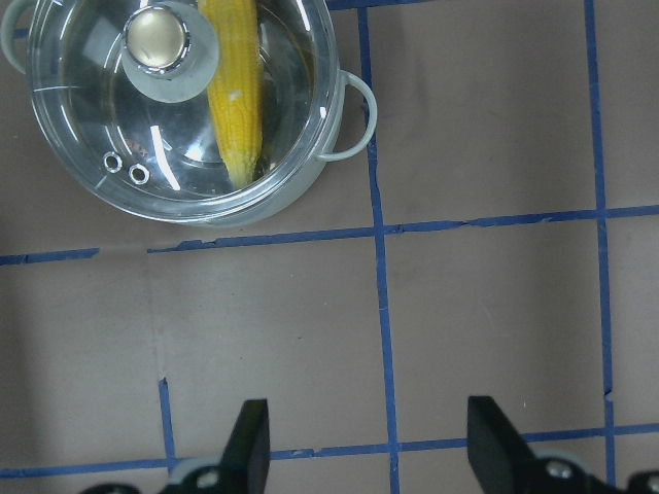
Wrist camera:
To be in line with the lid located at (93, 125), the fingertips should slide 21.3 cm to the left.
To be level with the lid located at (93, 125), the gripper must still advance 25.8 cm.
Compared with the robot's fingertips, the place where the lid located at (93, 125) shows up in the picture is higher.
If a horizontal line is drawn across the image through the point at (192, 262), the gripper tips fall below it.
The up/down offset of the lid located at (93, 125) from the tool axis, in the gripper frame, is 13.3 cm up.
